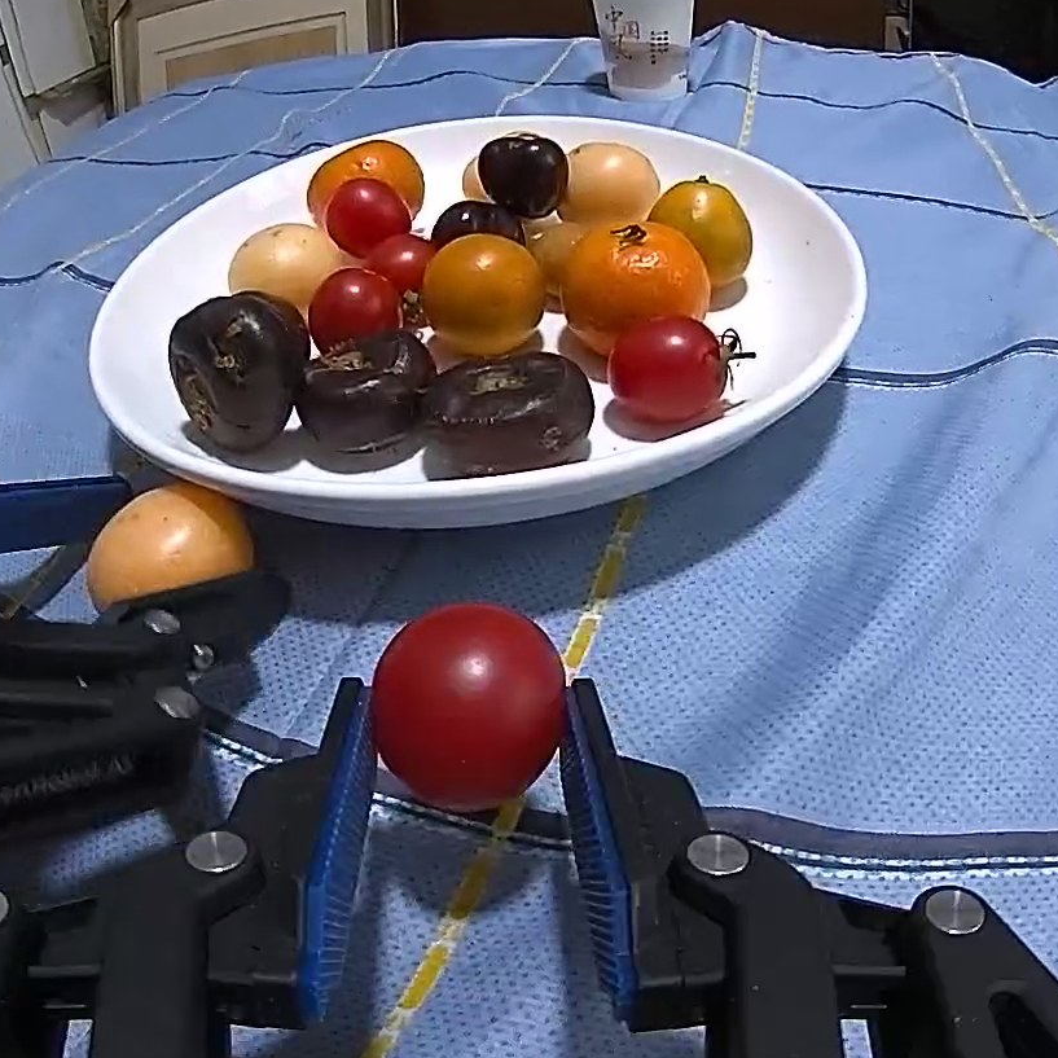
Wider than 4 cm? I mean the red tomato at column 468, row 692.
no
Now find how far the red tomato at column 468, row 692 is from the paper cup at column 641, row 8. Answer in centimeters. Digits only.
46.4
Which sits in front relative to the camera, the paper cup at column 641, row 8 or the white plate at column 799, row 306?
white plate
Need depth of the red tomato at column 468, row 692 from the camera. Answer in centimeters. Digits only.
11.1
